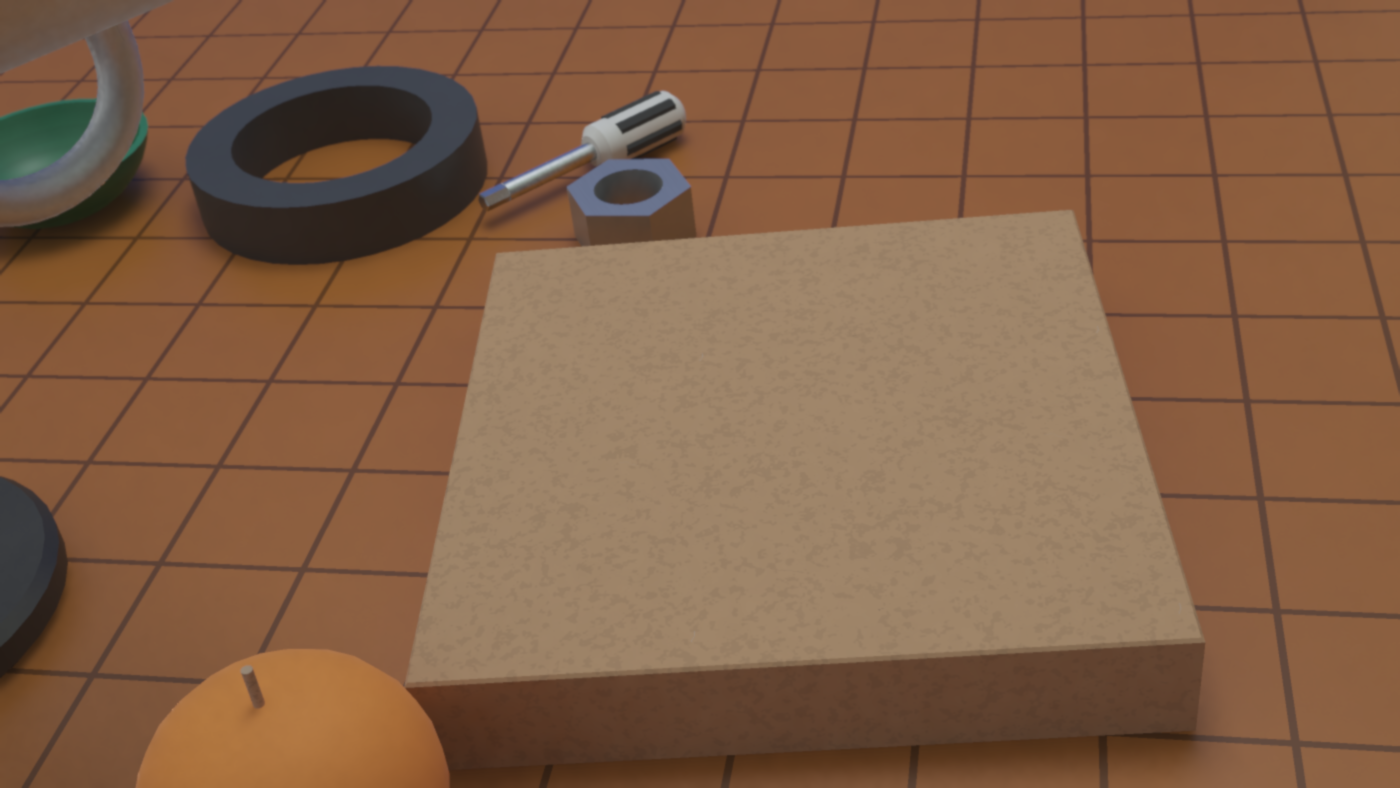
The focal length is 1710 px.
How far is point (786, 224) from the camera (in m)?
0.60
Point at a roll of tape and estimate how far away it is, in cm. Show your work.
Location: (344, 204)
Edge pixels: (195, 197), (481, 133)
Apparent size = sqrt((481 - 195)^2 + (197 - 133)^2) = 293 px
Physical size ≈ 10.6 cm
Distance from the camera = focal length * physical size / apparent size = 1710 * 10.6 / 293 = 61.9 cm
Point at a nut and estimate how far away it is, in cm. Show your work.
Location: (631, 203)
Edge pixels: (570, 205), (691, 195)
Apparent size = sqrt((691 - 570)^2 + (205 - 195)^2) = 121 px
Physical size ≈ 4.2 cm
Distance from the camera = focal length * physical size / apparent size = 1710 * 4.2 / 121 = 59.4 cm
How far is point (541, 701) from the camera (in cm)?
39.9
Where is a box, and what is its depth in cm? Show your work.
Location: (800, 504)
Edge pixels: (442, 506), (1152, 469)
Apparent size = sqrt((1152 - 442)^2 + (506 - 469)^2) = 711 px
Physical size ≈ 18.3 cm
Distance from the camera = focal length * physical size / apparent size = 1710 * 18.3 / 711 = 44.0 cm
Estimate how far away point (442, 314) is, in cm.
57.8
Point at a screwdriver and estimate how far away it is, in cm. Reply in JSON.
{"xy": [603, 144], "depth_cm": 63.4}
